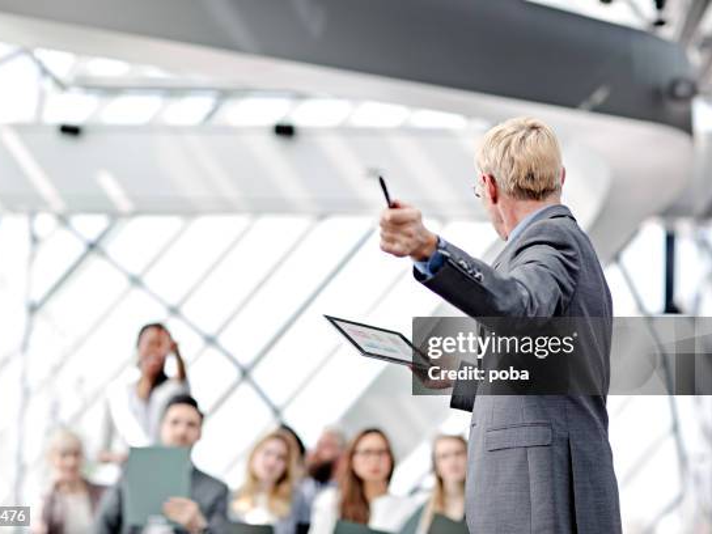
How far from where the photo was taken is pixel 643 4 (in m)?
12.1

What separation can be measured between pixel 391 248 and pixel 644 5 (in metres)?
10.4

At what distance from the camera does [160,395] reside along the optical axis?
6.93 metres

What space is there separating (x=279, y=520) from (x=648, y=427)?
48.6 ft

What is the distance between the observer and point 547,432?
2.84m

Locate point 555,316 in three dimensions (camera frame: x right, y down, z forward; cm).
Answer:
(44, 11, 278)

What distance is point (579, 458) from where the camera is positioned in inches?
113

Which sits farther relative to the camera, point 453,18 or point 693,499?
point 693,499

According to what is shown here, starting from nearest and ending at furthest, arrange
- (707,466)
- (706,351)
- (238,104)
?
1. (706,351)
2. (707,466)
3. (238,104)

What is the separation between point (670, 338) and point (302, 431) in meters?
15.9

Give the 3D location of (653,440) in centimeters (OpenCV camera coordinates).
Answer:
(489, 285, 2089)

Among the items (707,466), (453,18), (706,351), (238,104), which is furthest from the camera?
(238,104)

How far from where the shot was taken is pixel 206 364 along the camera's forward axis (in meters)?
19.5

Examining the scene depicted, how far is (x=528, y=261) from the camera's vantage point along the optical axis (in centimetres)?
273

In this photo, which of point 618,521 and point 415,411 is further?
point 415,411

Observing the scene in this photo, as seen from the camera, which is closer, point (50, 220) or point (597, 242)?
point (597, 242)

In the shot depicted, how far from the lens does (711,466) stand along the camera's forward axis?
11.9m

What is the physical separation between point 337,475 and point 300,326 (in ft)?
37.5

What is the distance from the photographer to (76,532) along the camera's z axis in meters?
6.32

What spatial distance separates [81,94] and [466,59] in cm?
756

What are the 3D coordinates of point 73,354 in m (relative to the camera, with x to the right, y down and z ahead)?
(-4.18, 1.29, 18.75)

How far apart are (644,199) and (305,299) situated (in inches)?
306

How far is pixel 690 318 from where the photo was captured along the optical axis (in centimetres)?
403
